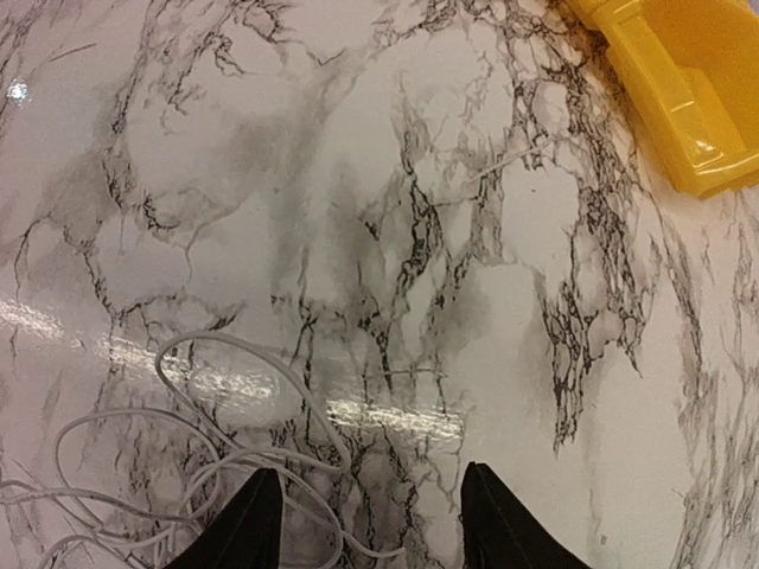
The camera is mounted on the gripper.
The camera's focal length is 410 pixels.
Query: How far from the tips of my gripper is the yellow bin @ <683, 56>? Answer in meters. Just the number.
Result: 0.348
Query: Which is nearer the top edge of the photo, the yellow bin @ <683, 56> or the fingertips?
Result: the yellow bin @ <683, 56>
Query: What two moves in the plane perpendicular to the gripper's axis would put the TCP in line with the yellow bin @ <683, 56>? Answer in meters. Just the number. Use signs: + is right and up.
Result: [0.239, 0.148]
